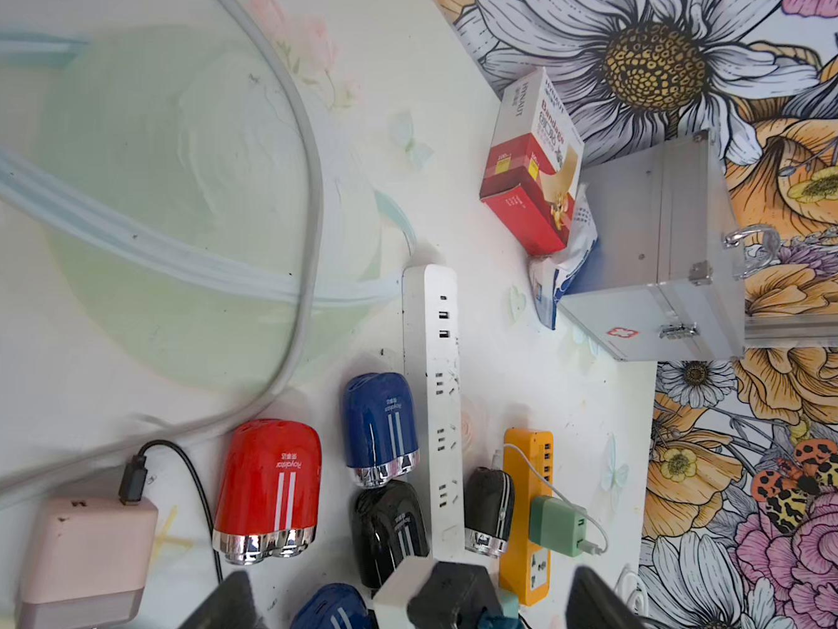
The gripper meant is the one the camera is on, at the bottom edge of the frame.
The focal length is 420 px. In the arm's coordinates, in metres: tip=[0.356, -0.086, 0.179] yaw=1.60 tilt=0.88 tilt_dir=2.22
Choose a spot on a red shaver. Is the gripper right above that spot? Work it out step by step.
Red shaver: at (266, 487)
Going straight down, the gripper lands at: (184, 462)
Offset right in the image ≈ 0.031 m
Offset up in the image ≈ -0.013 m
Image right, in the arm's axes = (cos(yaw), sin(yaw)) = (cos(1.60), sin(1.60)) = (-0.029, 1.000)
Image up, in the arm's axes = (-sin(yaw), cos(yaw)) = (-1.000, -0.029)
Move = offset right × image right + offset up × image up = 0.031 × (-0.029, 1.000) + (-0.013) × (-1.000, -0.029) = (0.012, 0.031) m
Target = tip + move = (0.356, -0.086) + (0.012, 0.031) = (0.368, -0.055) m
Distance to move = √(0.012² + 0.031²) = 0.033 m
Lined up (within 0.02 m)? 0.033 ≥ 0.02, so no
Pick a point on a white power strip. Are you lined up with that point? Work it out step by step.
White power strip: at (435, 384)
Going straight down, the gripper lands at: (184, 462)
Offset right in the image ≈ 0.172 m
Offset up in the image ≈ 0.030 m
Image right, in the arm's axes = (cos(yaw), sin(yaw)) = (cos(1.60), sin(1.60)) = (-0.029, 1.000)
Image up, in the arm's axes = (-sin(yaw), cos(yaw)) = (-1.000, -0.029)
Move = offset right × image right + offset up × image up = 0.172 × (-0.029, 1.000) + 0.030 × (-1.000, -0.029) = (-0.035, 0.171) m
Target = tip + move = (0.356, -0.086) + (-0.035, 0.171) = (0.321, 0.085) m
Distance to move = √((-0.035)² + 0.171²) = 0.175 m
Lined up (within 0.02 m)? 0.175 ≥ 0.02, so no
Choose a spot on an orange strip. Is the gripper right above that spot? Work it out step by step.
Orange strip: at (526, 515)
Going straight down, the gripper lands at: (184, 462)
Offset right in the image ≈ 0.298 m
Offset up in the image ≈ -0.096 m
Image right, in the arm's axes = (cos(yaw), sin(yaw)) = (cos(1.60), sin(1.60)) = (-0.029, 1.000)
Image up, in the arm's axes = (-sin(yaw), cos(yaw)) = (-1.000, -0.029)
Move = offset right × image right + offset up × image up = 0.298 × (-0.029, 1.000) + (-0.096) × (-1.000, -0.029) = (0.087, 0.301) m
Target = tip + move = (0.356, -0.086) + (0.087, 0.301) = (0.443, 0.215) m
Distance to move = √(0.087² + 0.301²) = 0.313 m
Lined up (within 0.02 m)? 0.313 ≥ 0.02, so no
